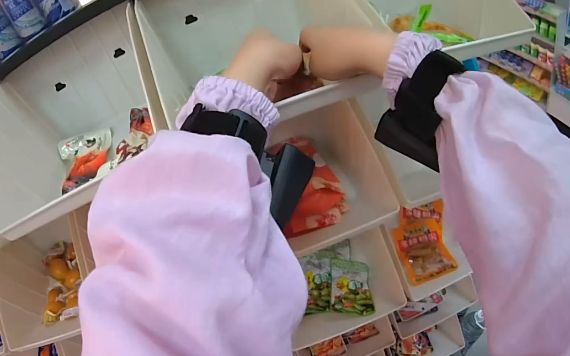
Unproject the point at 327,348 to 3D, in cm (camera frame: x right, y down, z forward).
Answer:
(10.6, 38.6, 70.8)

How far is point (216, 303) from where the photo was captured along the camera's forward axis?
0.12 m

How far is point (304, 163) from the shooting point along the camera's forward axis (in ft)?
0.82

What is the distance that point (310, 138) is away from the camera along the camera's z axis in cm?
62.7

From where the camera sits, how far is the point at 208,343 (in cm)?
12.0

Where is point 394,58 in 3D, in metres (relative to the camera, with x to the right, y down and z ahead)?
(0.072, -0.079, 0.204)

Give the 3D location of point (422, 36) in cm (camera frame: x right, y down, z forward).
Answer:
(9.6, -10.0, 20.8)

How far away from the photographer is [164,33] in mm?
441

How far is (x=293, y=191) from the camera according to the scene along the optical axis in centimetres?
24.3

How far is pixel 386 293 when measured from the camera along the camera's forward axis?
0.56 metres

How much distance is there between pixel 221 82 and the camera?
0.22 metres

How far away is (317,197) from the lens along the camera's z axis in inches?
19.21
